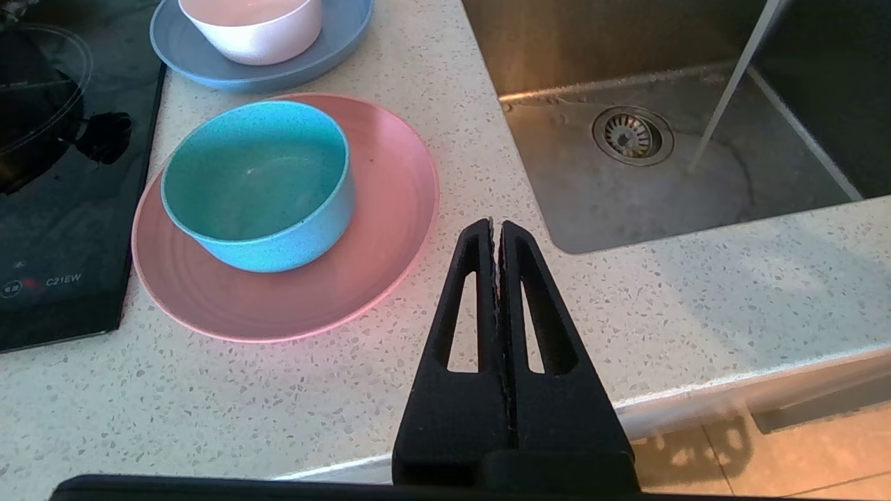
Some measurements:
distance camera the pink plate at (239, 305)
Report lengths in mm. 293 mm
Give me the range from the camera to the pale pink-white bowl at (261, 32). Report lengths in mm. 368 mm
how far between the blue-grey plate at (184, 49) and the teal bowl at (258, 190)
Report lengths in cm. 17.9 cm
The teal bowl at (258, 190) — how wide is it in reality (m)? 0.114 m
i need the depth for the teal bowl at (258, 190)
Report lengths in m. 0.327 m
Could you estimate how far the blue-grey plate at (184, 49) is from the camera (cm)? 39.6 cm
